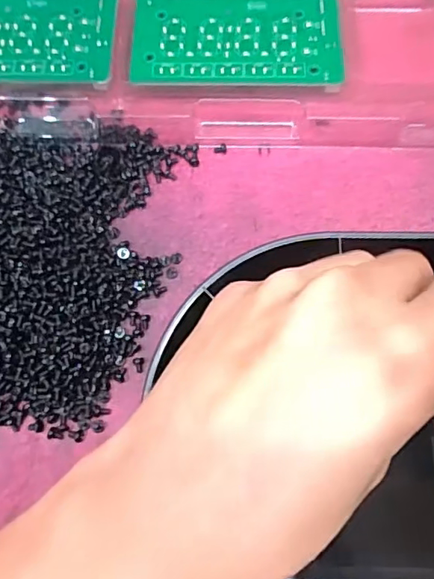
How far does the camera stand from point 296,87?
260mm

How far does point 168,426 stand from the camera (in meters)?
0.143

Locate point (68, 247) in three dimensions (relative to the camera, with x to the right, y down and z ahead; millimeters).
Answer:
(-68, -19, 238)

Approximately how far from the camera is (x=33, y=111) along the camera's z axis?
26.6 cm

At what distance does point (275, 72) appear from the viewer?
0.258 metres

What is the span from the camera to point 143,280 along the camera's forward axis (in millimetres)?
241

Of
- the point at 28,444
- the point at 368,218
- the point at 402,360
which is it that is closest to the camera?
the point at 402,360

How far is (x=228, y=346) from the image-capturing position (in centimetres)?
14.9

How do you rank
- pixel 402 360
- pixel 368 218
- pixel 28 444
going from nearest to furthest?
1. pixel 402 360
2. pixel 28 444
3. pixel 368 218

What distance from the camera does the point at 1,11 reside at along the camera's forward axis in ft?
0.875

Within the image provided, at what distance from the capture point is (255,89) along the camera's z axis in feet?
0.852

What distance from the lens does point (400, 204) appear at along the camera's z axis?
9.91 inches

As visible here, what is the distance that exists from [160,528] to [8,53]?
23.8cm

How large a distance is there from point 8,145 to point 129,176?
0.062 metres

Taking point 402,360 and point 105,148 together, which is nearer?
point 402,360

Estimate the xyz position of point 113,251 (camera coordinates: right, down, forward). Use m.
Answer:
(-0.048, -0.018, 0.243)

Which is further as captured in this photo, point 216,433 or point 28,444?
point 28,444

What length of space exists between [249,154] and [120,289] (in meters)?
0.093

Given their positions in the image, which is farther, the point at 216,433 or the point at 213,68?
the point at 213,68

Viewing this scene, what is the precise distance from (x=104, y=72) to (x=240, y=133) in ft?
0.245

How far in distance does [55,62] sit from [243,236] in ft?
0.430

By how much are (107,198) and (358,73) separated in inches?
5.64

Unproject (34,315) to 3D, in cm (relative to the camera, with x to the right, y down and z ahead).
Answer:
(-7.8, 1.1, 22.6)
